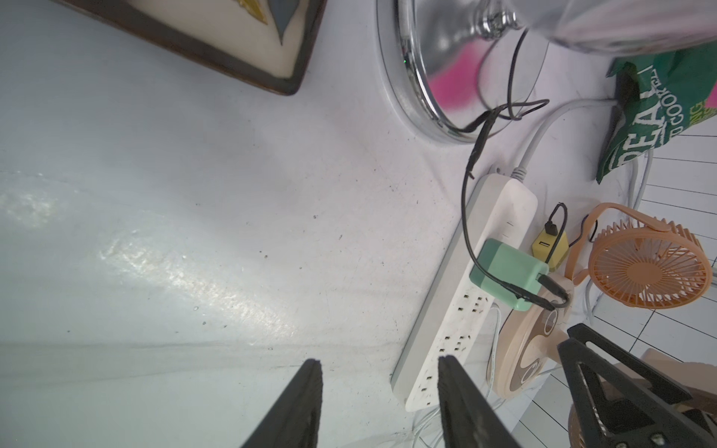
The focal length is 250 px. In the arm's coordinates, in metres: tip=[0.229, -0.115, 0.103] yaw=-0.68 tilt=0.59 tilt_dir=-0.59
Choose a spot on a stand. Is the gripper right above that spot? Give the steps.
Stand: at (434, 58)
Where the gripper would land: (289, 259)
Gap right in the picture ≈ 0.093 m
Gap up in the picture ≈ 0.107 m
Picture right, in the arm's axes = (cos(yaw), sin(yaw)) = (cos(-0.68), sin(-0.68)) = (0.778, -0.629)
Picture up, in the arm's axes = (-sin(yaw), cos(yaw)) = (0.629, 0.778)
Move = gap right * picture right + gap up * picture up = 0.093 * (0.778, -0.629) + 0.107 * (0.629, 0.778) = (0.140, 0.025) m
Target = tip + move = (0.229, -0.115) + (0.140, 0.025) = (0.369, -0.090) m
Distance to move = sqrt(0.140^2 + 0.025^2) = 0.142 m
Lined up (within 0.02 m)? 0.142 >= 0.02, so no
